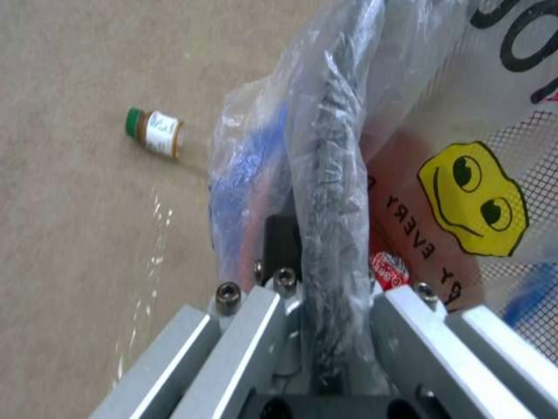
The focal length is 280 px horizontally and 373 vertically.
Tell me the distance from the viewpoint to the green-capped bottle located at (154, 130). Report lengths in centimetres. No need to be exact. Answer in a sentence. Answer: The green-capped bottle located at (154, 130) sits about 48 cm away.
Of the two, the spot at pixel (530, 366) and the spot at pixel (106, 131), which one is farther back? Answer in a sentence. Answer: The spot at pixel (106, 131) is further away.
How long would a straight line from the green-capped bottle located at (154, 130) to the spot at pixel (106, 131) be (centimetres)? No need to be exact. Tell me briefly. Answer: roughly 11 cm
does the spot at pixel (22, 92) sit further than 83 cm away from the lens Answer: No.
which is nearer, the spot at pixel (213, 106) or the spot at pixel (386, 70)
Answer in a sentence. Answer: The spot at pixel (386, 70) sits closer.
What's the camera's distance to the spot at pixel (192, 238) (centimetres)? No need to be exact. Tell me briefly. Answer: Maybe 48 cm.
